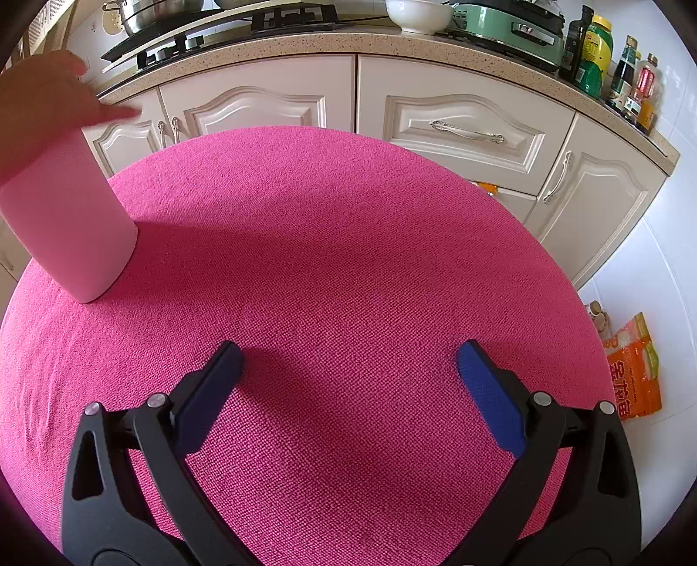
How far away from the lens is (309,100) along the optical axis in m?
0.397

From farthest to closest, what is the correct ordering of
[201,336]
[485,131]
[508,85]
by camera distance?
1. [485,131]
2. [508,85]
3. [201,336]

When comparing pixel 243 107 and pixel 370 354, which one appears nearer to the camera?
pixel 370 354

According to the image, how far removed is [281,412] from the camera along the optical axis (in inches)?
3.99

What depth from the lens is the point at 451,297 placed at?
0.134 metres

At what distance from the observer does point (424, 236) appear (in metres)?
0.158

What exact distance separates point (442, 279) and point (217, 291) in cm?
12.4

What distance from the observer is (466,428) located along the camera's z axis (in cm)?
9.6

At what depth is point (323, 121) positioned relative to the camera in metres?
0.430

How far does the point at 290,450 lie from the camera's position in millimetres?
91

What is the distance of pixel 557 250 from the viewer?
59.2cm

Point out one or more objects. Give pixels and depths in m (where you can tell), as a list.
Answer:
- orange bag (634, 370)
- cloth (340, 227): 0.162 m

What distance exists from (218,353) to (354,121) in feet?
1.462

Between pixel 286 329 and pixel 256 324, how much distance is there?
0.052 ft

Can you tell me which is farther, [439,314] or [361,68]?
[361,68]

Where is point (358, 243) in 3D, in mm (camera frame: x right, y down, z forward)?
(5, -14, 154)

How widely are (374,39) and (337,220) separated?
1.108 feet

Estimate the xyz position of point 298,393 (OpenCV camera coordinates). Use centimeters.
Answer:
(-2.3, 5.5, 10.7)
